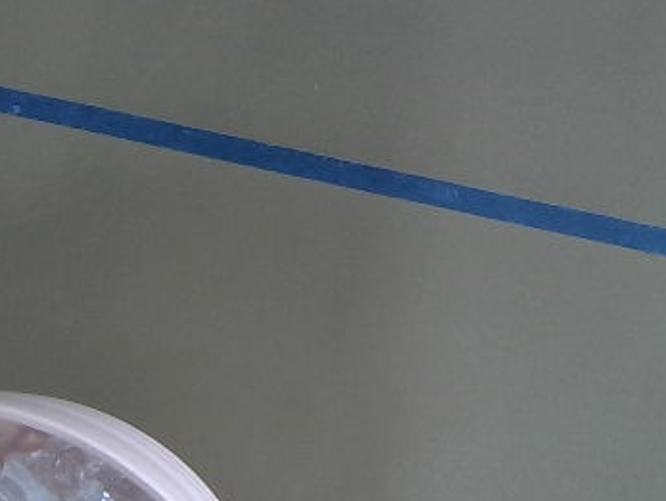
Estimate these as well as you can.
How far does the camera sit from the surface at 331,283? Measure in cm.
Approx. 34 cm
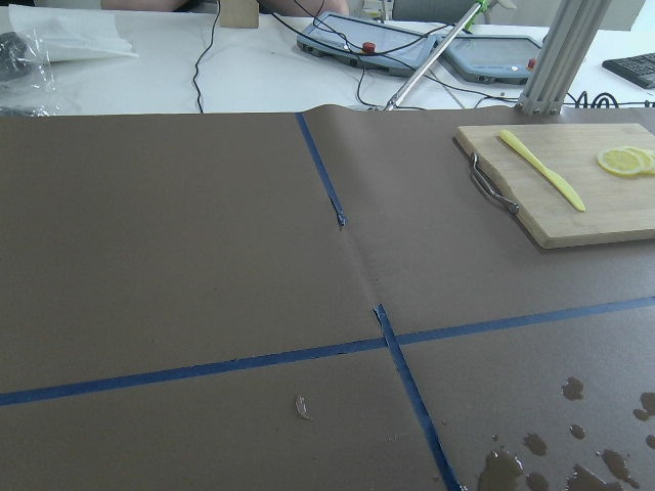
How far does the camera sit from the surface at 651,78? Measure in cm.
Approx. 120 cm
